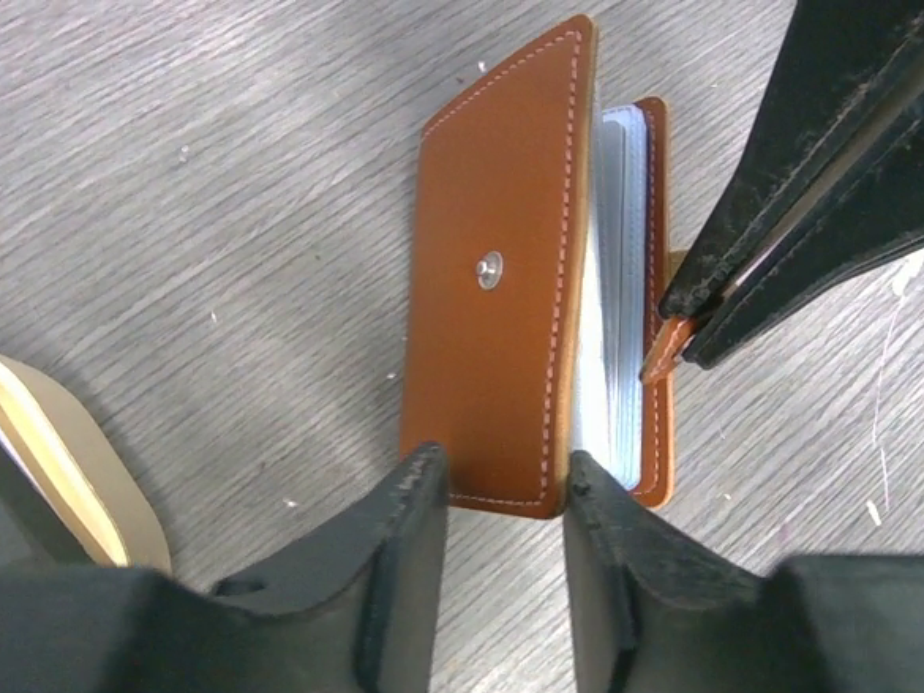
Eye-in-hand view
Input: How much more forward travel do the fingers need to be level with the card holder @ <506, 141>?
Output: 6 centimetres
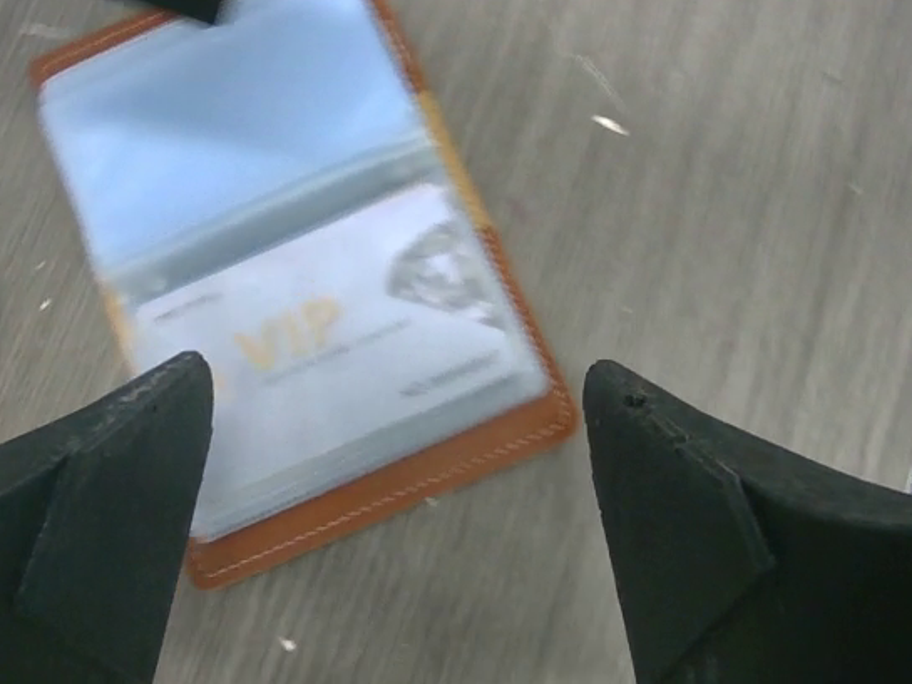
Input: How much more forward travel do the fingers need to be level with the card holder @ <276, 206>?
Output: 5 centimetres
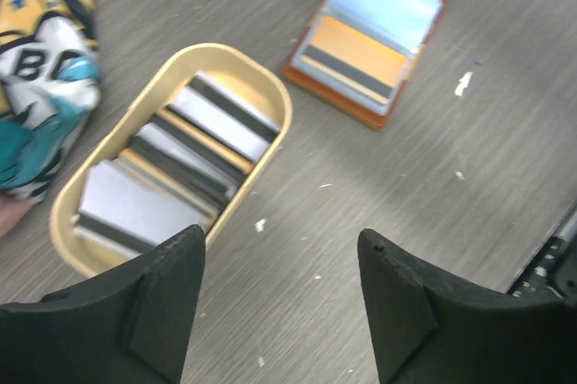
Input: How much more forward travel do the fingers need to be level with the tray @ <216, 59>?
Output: 17 centimetres
